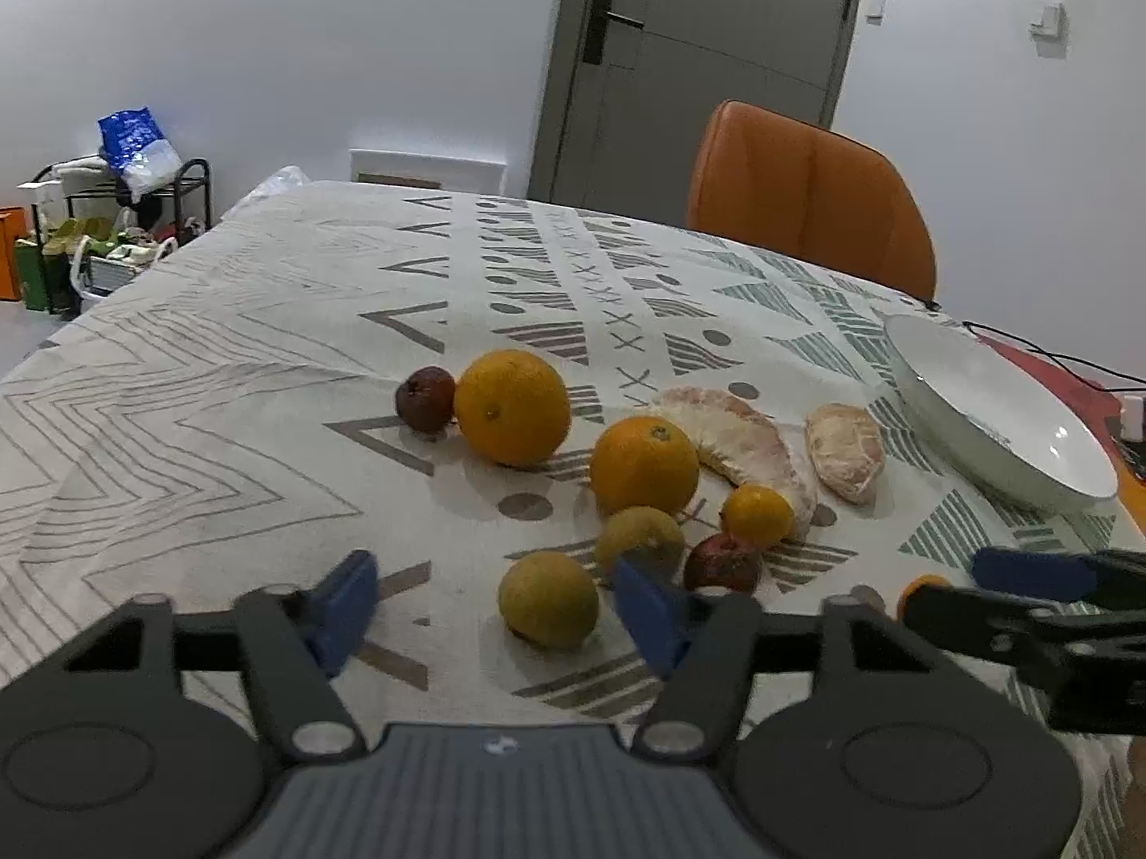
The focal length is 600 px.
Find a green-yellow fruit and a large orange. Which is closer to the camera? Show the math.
Green-yellow fruit: at (547, 597), depth ~ 15.0 cm
Large orange: at (512, 409), depth ~ 20.4 cm
Depths: 15.0 < 20.4
Closer to the camera: green-yellow fruit
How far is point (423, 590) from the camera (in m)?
0.17
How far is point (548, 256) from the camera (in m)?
0.42
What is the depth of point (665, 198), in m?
1.67
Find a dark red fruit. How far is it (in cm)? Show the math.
Pixel: (423, 402)
Endpoints: (421, 433), (427, 366)
Apparent size = sqrt((427 - 421)**2 + (433 - 366)**2) = 67 px
Physical size ~ 2.6 cm
Distance = focal length * physical size / apparent size = 600 * 2.6 / 67 = 23.3 cm
